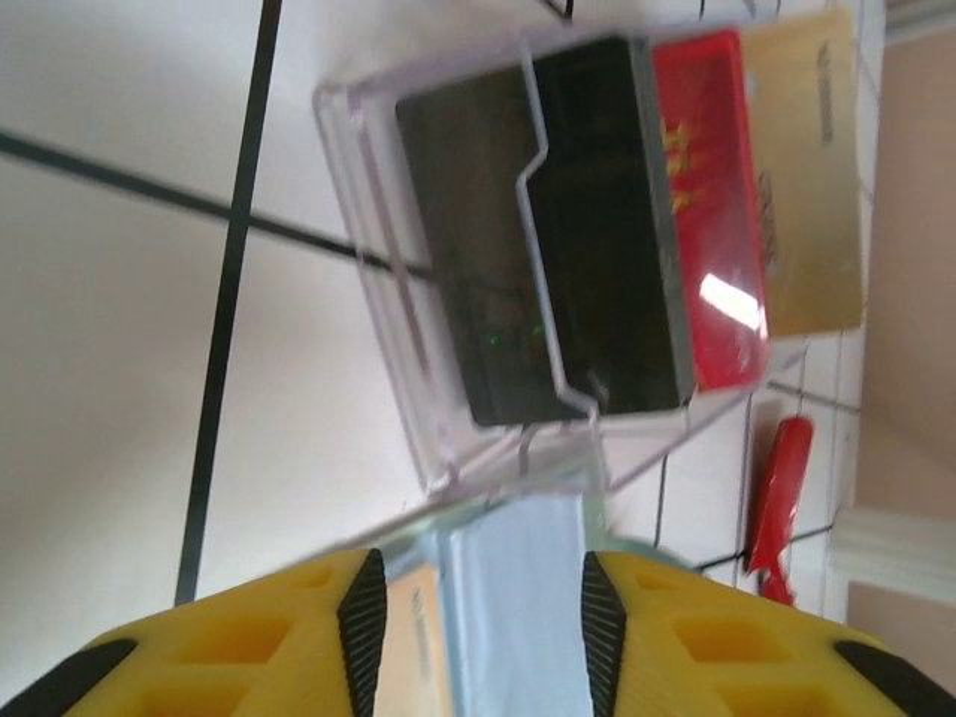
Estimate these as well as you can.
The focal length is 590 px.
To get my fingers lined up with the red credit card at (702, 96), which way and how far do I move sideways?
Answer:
Centering the tool tip on the red credit card at (702, 96) calls for a sideways translation of 5.3 centimeters right.
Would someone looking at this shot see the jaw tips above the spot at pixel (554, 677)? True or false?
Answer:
True.
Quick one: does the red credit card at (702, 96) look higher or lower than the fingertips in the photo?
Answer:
In the photo, the red credit card at (702, 96) appears higher than the fingertips.
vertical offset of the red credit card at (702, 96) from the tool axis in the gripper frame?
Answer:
The up/down offset of the red credit card at (702, 96) from the tool axis, in the gripper frame, is 6.7 centimeters up.
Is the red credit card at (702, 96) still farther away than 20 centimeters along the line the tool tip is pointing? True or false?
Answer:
False
